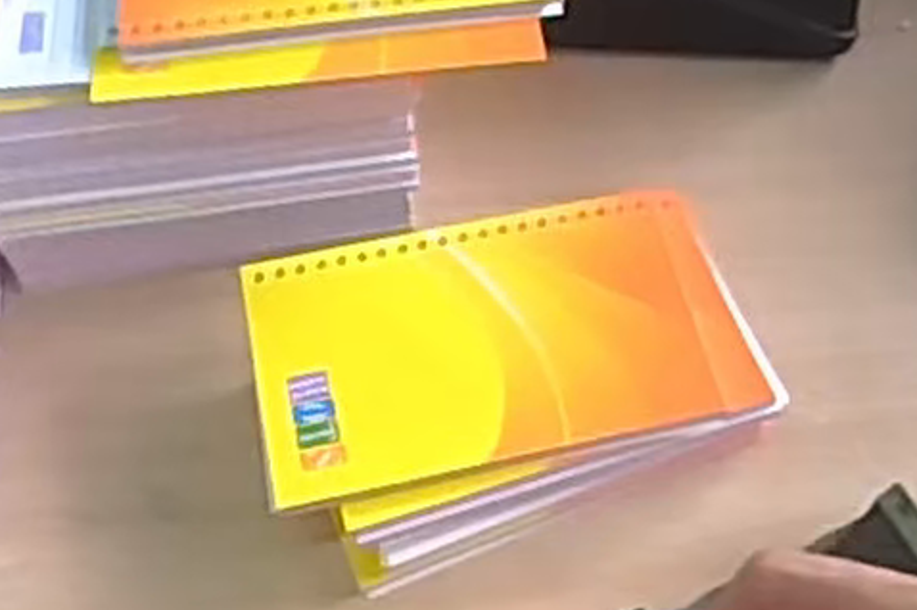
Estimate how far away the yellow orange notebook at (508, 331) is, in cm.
43.0
